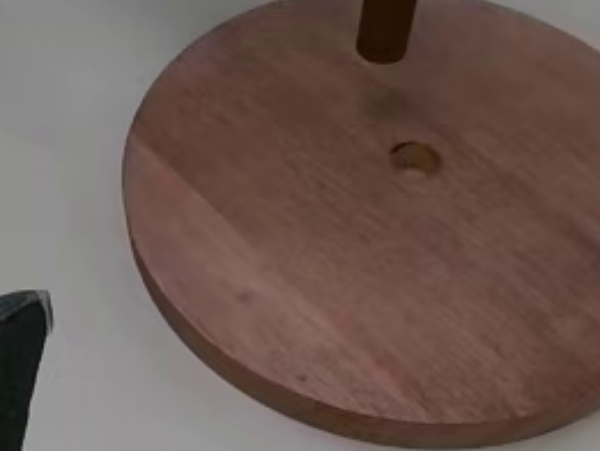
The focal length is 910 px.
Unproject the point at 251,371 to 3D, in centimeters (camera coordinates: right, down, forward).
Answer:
(-1.0, 3.0, 18.5)

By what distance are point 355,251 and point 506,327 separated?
0.037 meters

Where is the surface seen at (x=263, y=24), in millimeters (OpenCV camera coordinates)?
(-10, -56, 252)

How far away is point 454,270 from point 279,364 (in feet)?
0.151

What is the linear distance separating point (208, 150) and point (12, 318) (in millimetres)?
134

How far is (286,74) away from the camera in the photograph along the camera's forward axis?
0.789 feet

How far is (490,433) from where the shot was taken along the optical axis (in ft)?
0.604

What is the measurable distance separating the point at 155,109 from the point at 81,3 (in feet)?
0.210

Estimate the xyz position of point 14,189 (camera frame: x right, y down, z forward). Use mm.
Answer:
(-72, -9, 225)

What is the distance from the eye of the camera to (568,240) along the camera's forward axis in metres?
0.211

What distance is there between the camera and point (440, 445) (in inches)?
7.32

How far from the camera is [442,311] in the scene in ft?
0.643

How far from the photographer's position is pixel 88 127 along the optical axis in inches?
9.46

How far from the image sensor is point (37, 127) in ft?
0.784

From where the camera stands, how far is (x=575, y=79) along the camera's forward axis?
0.247 meters

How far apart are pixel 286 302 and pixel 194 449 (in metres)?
0.036

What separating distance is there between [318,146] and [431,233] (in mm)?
36

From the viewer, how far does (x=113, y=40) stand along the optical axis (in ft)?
0.860
